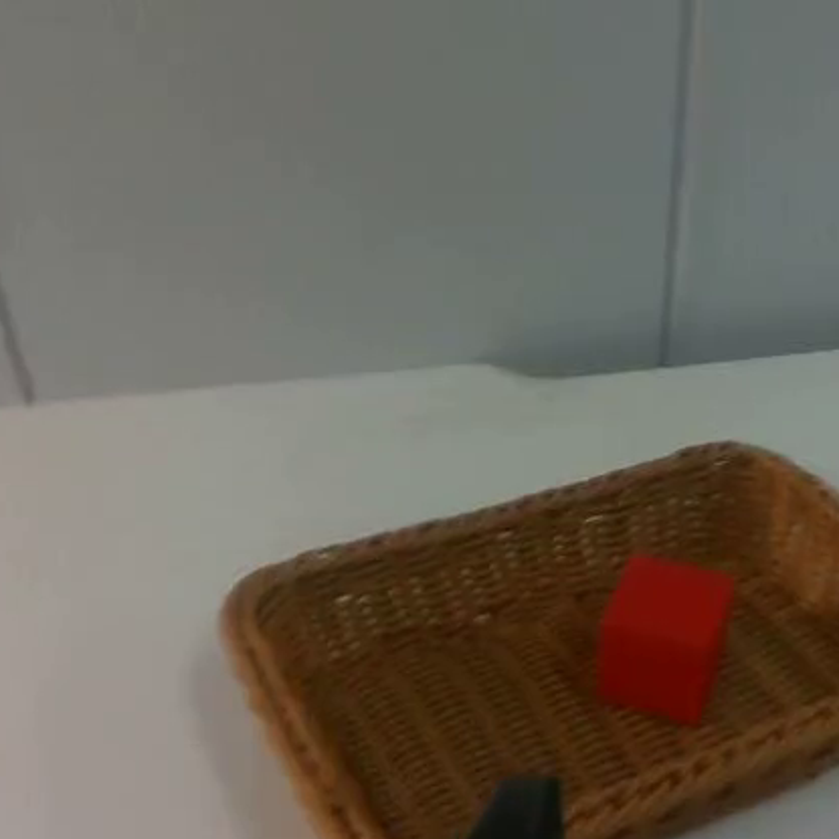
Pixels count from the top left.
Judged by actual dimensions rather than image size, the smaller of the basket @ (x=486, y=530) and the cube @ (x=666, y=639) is the cube.
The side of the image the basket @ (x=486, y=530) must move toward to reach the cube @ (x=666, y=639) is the right.
